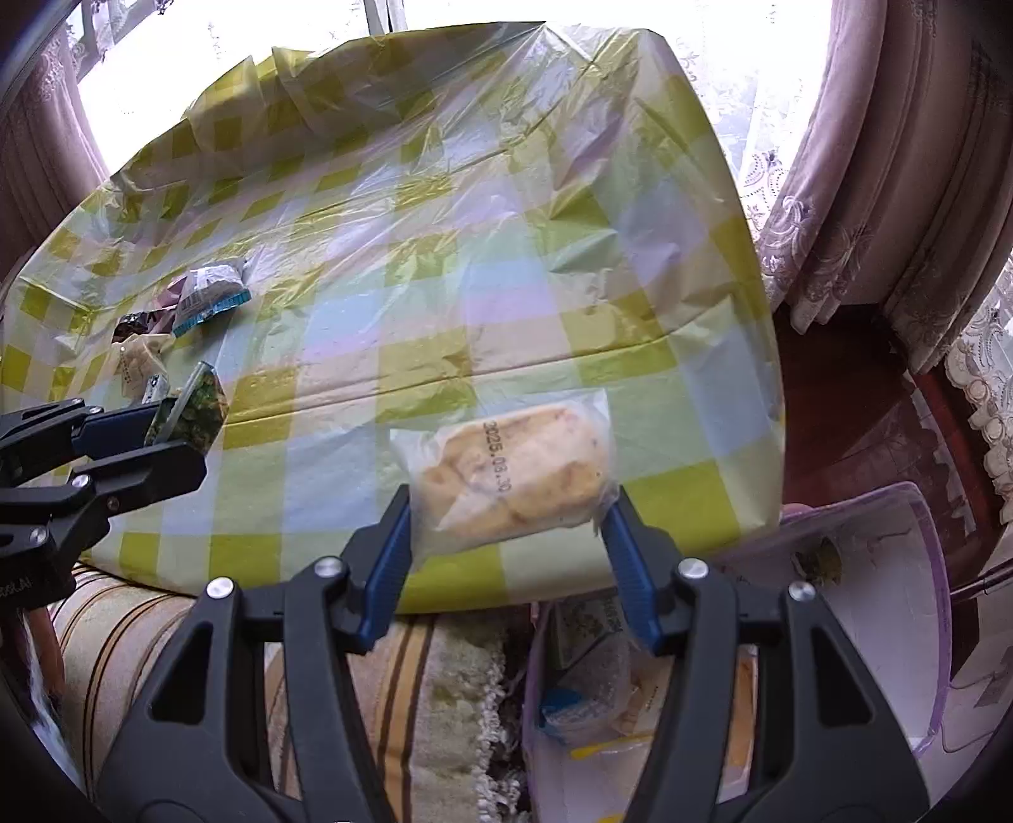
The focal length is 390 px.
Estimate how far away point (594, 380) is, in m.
0.206
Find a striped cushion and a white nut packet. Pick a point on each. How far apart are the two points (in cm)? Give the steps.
Striped cushion: at (430, 675), depth ≈ 13.1 cm
White nut packet: at (532, 470), depth ≈ 10.9 cm
Offset in the image plane ≈ 10.6 cm
Depth offset = 13.1 - 10.9 = 2.2 cm
Distance = sqrt(offset in the image plane^2 + depth offset^2) = sqrt(10.6^2 + 2.2^2) = 10.8 cm
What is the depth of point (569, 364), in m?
0.214
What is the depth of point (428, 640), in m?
0.148
